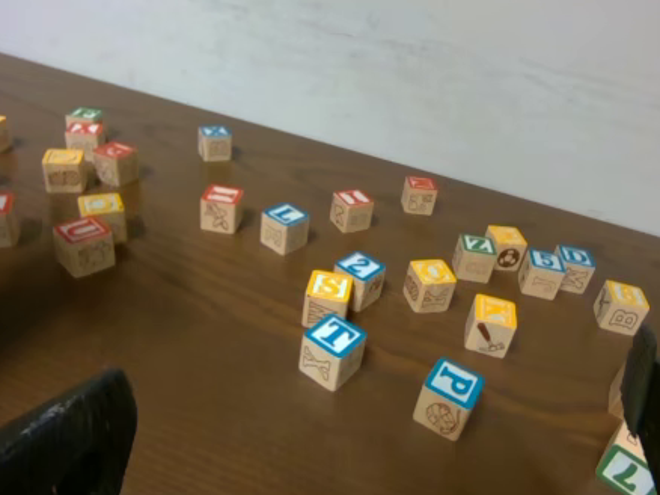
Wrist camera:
A list of the two items meant to run from left to right was accidentally written right to left. Which item heads that mistaken list, the pale block @ (623, 307) or the cube @ (357, 264)?

the pale block

The gripper is over the pale block @ (623, 307) and must go to the cube @ (357, 264). Which way across the image should it move, left or right?

left

